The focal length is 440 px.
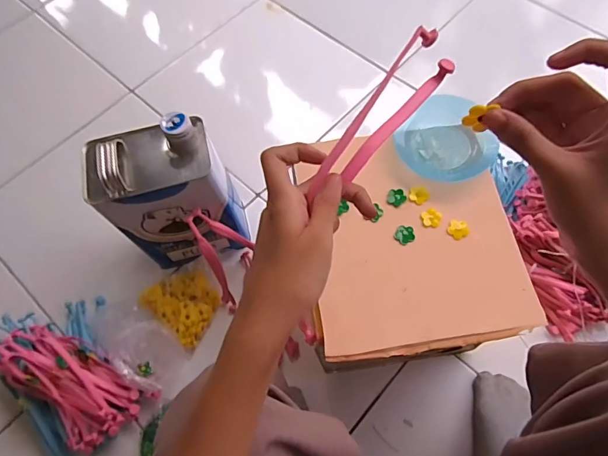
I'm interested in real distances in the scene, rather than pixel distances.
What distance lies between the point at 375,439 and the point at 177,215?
0.432 m

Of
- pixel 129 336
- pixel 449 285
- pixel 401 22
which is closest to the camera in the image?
pixel 449 285

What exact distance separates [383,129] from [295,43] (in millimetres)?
839

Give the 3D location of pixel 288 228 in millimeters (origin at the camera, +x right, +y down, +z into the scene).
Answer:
(-9, 0, 265)

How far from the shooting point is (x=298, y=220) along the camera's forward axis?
269 millimetres

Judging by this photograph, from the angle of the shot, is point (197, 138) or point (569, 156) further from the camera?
point (197, 138)

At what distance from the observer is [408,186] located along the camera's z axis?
1.731 ft

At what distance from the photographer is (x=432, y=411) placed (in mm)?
632

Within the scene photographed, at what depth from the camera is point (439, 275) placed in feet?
1.585

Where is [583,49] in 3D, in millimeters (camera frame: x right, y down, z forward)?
(150, -96, 223)

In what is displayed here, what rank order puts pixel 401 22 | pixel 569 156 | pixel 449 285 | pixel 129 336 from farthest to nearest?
pixel 401 22
pixel 129 336
pixel 449 285
pixel 569 156

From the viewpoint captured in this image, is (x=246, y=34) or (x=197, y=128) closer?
(x=197, y=128)

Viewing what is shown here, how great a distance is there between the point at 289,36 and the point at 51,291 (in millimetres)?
746

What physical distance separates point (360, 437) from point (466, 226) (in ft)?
1.166

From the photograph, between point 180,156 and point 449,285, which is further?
point 180,156

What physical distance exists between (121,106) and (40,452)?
2.145 ft

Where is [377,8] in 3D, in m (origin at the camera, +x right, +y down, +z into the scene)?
(0.170, -0.506, 0.998)

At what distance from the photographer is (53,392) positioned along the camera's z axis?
62.3 cm

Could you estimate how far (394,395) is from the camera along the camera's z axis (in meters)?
0.651

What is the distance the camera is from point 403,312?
470 millimetres

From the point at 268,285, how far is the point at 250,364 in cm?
4.5

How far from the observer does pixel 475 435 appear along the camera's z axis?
0.605m

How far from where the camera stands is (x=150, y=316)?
71.1 centimetres
